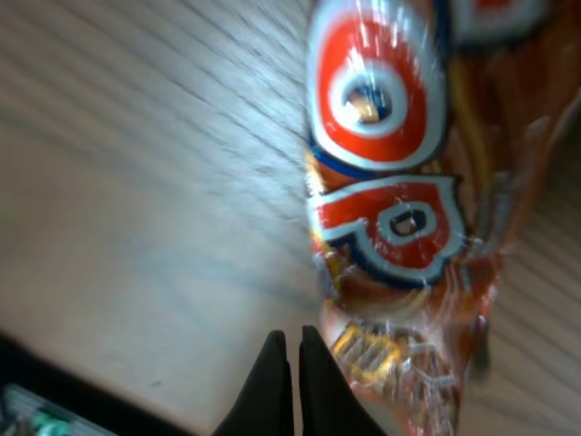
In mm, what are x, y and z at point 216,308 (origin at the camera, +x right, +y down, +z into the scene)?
(-28, 34, 148)

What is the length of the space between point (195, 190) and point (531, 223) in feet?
0.279

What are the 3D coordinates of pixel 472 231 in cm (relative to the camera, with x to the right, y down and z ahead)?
(3.6, 0.3, 7.9)

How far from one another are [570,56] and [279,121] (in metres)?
0.054

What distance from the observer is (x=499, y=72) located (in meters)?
0.062

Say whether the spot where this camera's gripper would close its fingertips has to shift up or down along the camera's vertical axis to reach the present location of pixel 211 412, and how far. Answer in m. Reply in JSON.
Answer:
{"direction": "down", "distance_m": 0.075}

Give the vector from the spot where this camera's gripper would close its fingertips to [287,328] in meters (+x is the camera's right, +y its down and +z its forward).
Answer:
(0.001, 0.006, 0.049)

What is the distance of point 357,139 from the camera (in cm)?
7.2

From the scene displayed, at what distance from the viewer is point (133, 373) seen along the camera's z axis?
0.214 m

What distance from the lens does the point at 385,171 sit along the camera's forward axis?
2.91 inches

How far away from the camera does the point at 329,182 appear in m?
0.079

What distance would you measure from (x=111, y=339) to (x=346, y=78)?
18.0 centimetres

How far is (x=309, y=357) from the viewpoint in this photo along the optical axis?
77 millimetres

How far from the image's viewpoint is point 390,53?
0.064 m

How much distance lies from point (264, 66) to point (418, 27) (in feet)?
0.108

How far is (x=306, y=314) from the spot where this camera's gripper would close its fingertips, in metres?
0.041

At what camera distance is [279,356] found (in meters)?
0.078

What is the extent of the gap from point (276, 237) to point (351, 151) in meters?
0.047

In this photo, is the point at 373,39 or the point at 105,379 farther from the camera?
the point at 105,379

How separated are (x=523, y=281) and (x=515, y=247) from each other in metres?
0.012

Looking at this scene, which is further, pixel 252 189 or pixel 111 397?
pixel 111 397

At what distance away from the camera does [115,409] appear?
251 mm

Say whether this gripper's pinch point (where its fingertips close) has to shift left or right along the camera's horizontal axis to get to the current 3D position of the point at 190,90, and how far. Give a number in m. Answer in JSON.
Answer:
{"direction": "left", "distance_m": 0.021}

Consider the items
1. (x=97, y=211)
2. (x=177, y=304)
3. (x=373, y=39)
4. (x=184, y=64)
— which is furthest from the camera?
(x=177, y=304)

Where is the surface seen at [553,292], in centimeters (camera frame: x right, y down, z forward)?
(6.7, 1.9, 10.1)

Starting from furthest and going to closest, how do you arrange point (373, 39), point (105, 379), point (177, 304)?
point (105, 379), point (177, 304), point (373, 39)

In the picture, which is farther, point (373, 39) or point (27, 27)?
point (27, 27)
